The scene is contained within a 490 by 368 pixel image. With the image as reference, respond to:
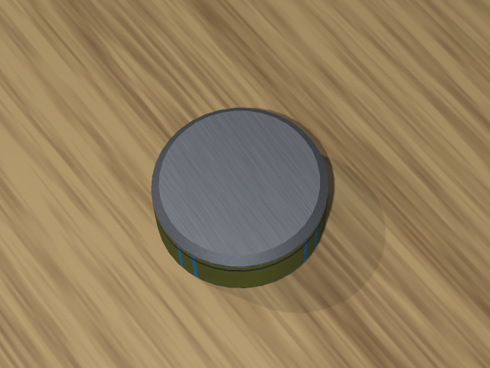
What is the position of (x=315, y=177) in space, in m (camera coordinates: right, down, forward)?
(0.033, -0.003, 0.604)

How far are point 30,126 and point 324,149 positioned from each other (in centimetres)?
15.3

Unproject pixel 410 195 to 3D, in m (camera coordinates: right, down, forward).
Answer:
(0.083, 0.006, 0.638)

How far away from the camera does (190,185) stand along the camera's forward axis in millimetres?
604

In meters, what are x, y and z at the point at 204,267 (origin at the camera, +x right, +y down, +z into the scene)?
(-0.019, 0.040, 0.600)

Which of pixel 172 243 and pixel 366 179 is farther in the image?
pixel 366 179

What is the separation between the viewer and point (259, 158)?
2.000 feet

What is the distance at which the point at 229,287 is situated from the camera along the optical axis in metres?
0.61

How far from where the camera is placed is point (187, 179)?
605 mm

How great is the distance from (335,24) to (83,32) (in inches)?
5.38

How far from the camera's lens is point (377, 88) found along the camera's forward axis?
0.67 metres

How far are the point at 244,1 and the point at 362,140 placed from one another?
4.17 inches

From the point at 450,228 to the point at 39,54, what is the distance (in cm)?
23.7

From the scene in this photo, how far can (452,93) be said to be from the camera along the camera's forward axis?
2.177ft

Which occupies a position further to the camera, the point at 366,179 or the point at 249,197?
the point at 366,179

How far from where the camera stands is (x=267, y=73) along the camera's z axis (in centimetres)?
67.2

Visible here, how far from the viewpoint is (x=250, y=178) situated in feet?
1.99

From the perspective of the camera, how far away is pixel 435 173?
0.64 meters

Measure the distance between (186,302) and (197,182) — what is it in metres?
0.06

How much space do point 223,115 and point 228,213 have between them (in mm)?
53
